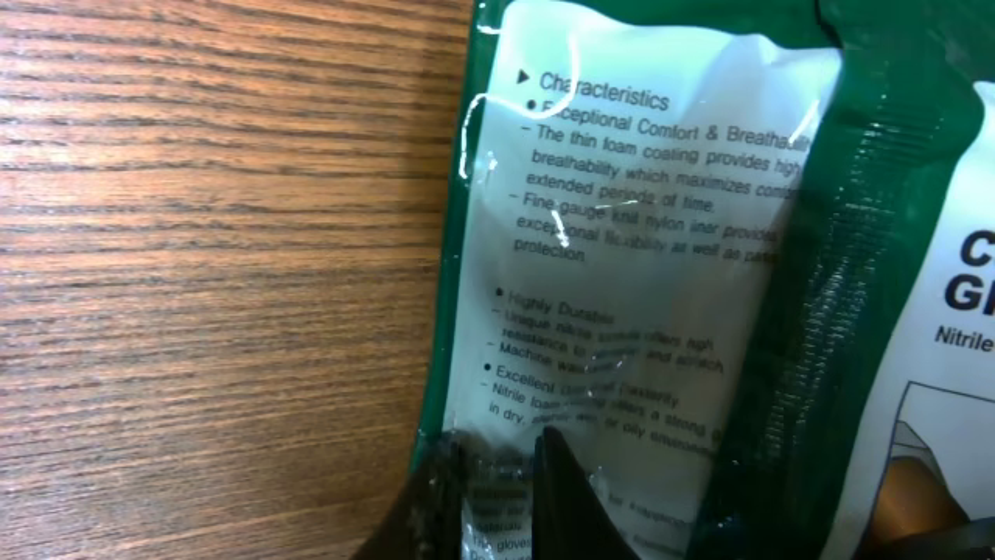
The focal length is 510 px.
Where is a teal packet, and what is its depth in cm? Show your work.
Position in the image: (641, 195)
Endpoints: (443, 252), (900, 311)
Apparent size = √((900 − 443)² + (311 − 252)²) = 461 px
Physical size ≈ 8.5 cm
Distance = focal length × physical size / apparent size = 510 × 8.5 / 461 = 9.4 cm
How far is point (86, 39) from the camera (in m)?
0.070
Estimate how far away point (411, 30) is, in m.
0.083
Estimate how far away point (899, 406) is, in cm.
9.6
